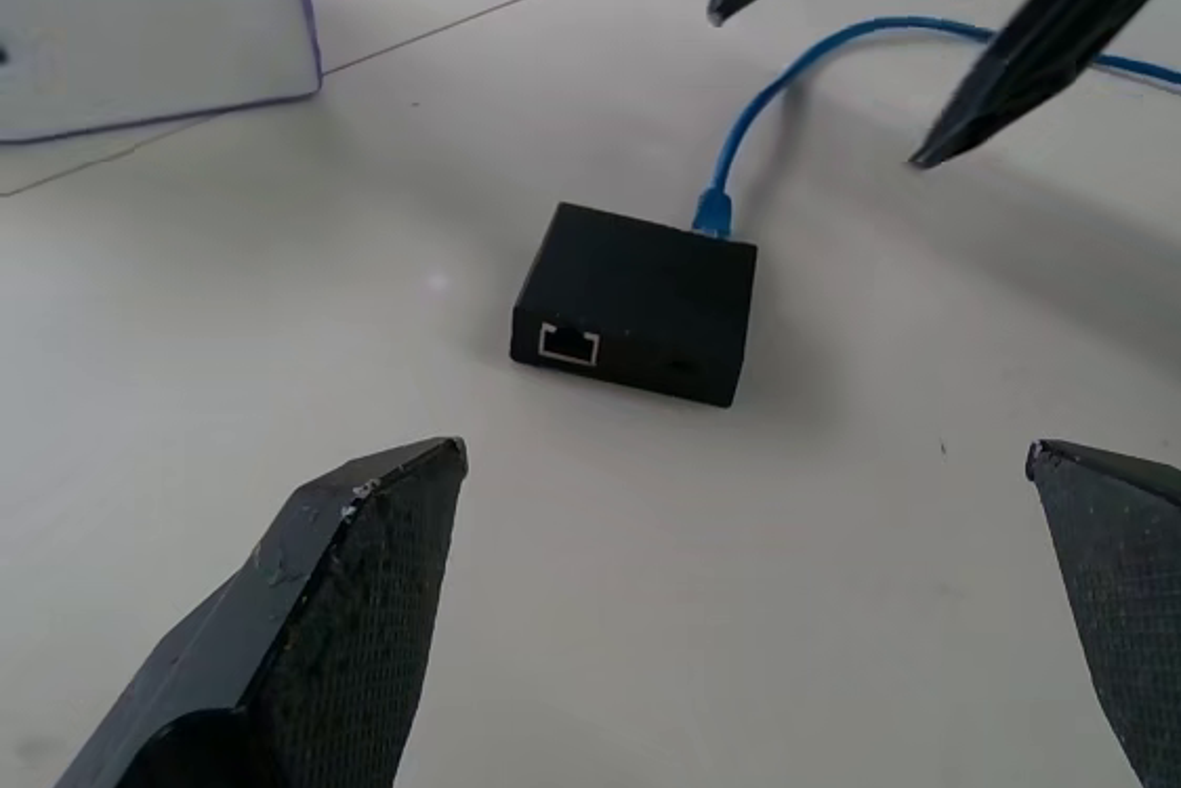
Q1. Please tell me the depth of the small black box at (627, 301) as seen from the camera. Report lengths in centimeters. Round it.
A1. 21 centimeters

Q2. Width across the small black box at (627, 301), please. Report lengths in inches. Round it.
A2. 2 inches

